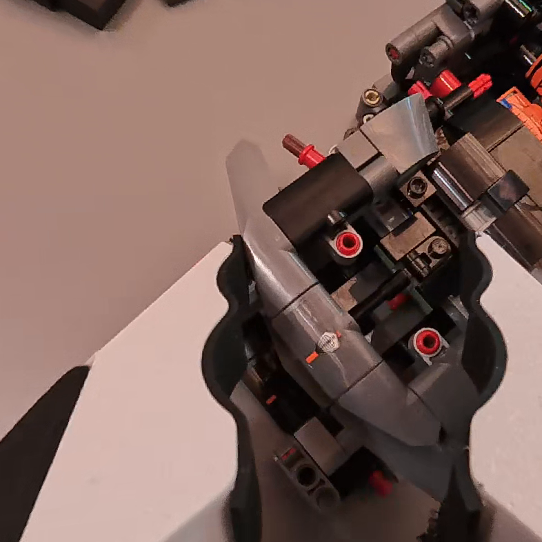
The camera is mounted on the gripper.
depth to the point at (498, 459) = 0.070 metres.
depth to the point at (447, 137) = 0.156 metres.
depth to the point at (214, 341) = 0.099 metres.
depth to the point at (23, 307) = 0.176 metres.
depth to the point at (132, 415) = 0.085 metres.
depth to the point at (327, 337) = 0.129 metres.
